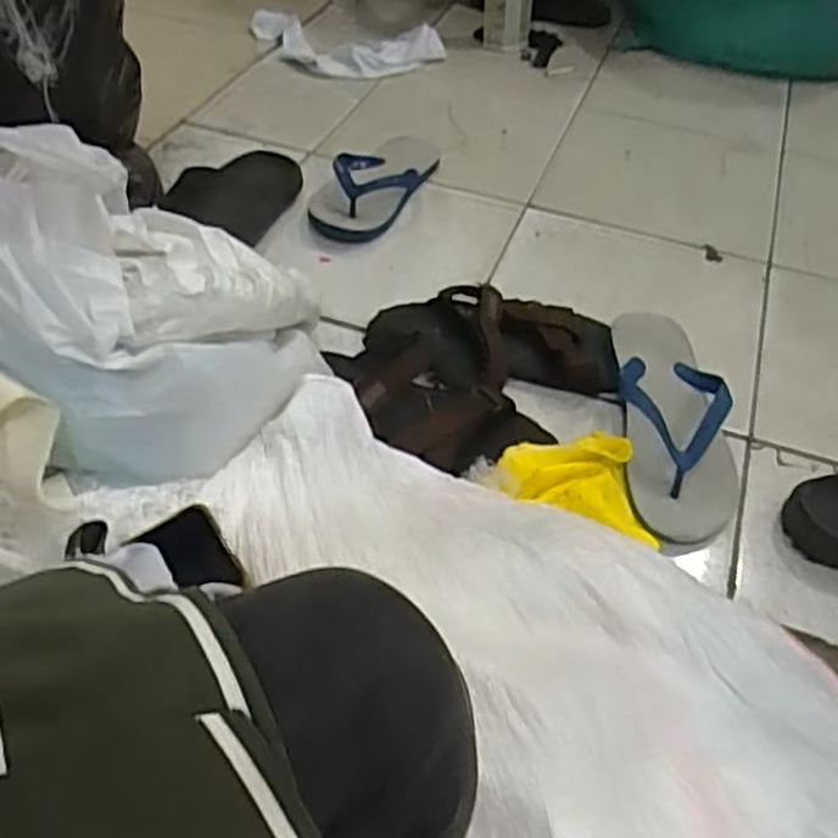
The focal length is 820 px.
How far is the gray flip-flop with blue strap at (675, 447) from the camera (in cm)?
74.8
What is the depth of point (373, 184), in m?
0.98
